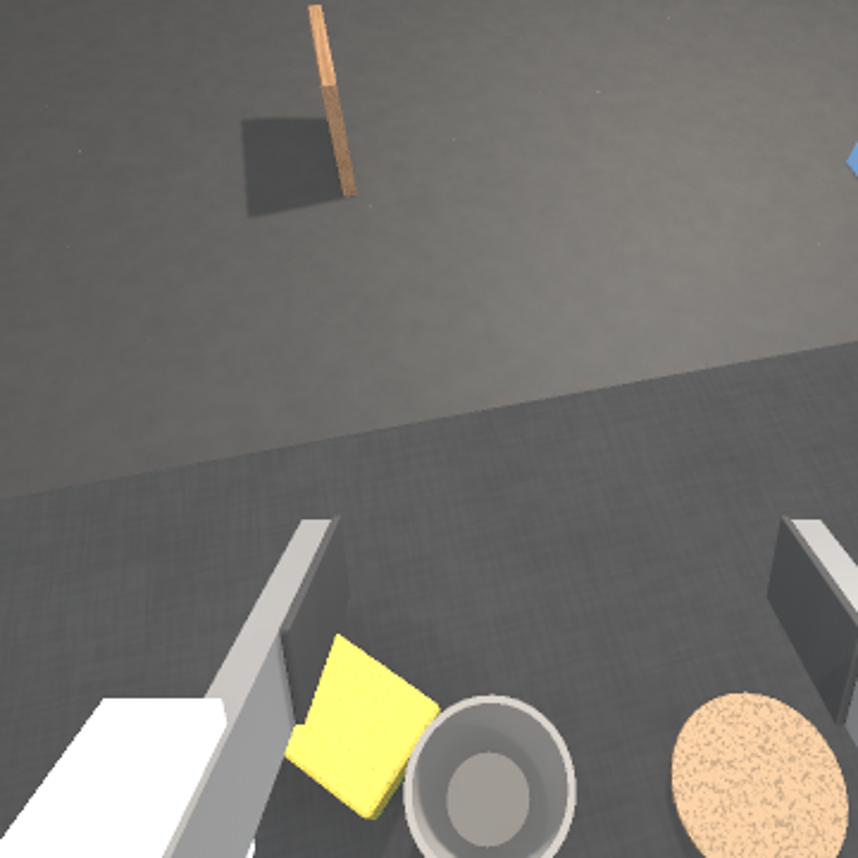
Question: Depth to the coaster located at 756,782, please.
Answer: 34.4 cm

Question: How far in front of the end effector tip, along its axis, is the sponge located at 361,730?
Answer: 10.9 cm

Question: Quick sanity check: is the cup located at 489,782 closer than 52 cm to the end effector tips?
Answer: Yep

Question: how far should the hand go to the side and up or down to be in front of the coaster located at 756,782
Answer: Right 11.3 cm, then down 21.4 cm

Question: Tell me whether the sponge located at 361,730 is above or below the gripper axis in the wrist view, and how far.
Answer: Down 17.1 cm

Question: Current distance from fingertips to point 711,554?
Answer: 28.5 cm

